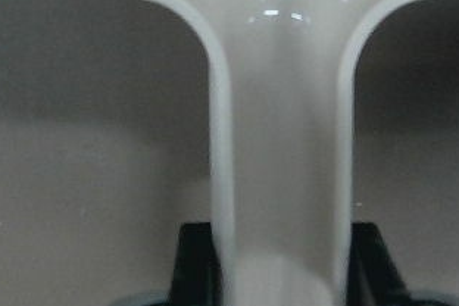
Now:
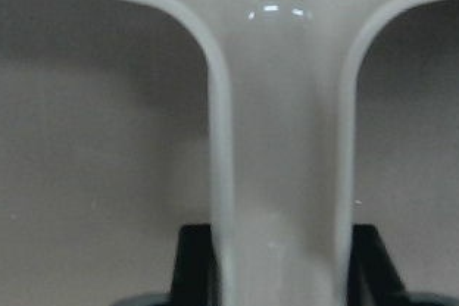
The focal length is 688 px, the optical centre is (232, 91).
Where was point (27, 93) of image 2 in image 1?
[15, 92]
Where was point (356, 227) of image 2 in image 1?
on the gripper
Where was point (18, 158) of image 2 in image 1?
[5, 161]
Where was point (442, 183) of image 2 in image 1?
[444, 183]
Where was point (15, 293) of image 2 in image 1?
out of view
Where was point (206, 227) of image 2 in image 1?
on the gripper
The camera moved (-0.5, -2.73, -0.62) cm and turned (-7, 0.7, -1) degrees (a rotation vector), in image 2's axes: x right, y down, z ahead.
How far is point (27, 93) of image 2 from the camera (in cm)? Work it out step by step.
In image 1: (15, 92)
Lens distortion: small
Without the rotation = (15, 92) rotated by (7, -0.7, 1) degrees = (5, 3)
Shift in y = 3 - 93 = -90 px
Pixels from centre = 3 - 91 = -88 px
Depth = (focal length × move down - pixels from centre × move ahead) / shift = (688 × (-2.73) - (-88) × (-0.62)) / (-90) = (-1878.24 - 54.56) / (-90) = -1932.8 / (-90) = 21.5 cm
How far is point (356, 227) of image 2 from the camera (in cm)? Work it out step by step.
In image 1: it moves with the camera, so can't triangulate
Depth by eye ≈ 15.0 cm
